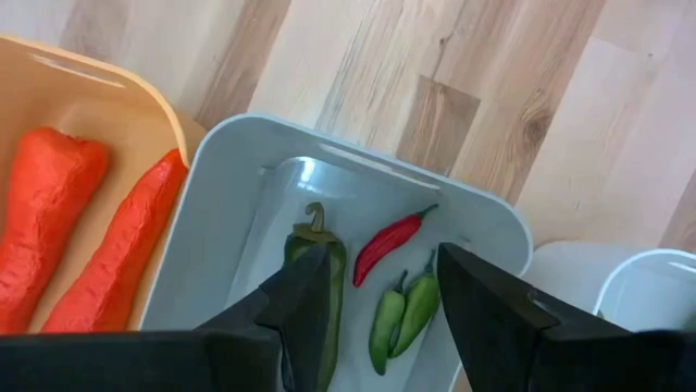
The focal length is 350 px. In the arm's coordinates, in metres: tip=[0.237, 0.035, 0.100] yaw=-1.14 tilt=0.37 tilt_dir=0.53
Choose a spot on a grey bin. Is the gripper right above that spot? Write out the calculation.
Grey bin: pixel (223, 218)
Where the gripper would land: (376, 234)
Gap right in the picture ≈ -0.078 m
Gap up in the picture ≈ 0.012 m
Picture right, in the arm's axes = (cos(yaw), sin(yaw)) = (cos(-1.14), sin(-1.14)) = (0.418, -0.909)
Picture up, in the arm's axes = (-sin(yaw), cos(yaw)) = (0.909, 0.418)
Move = gap right · picture right + gap up · picture up = -0.078 · (0.418, -0.909) + 0.012 · (0.909, 0.418) = (-0.022, 0.076) m
New position = tip + move = (0.237, 0.035) + (-0.022, 0.076) = (0.215, 0.111) m
Length of the move = √((-0.022)² + 0.076²) = 0.079 m
Lined up (within 0.02 m)? 0.079 ≥ 0.02, so no
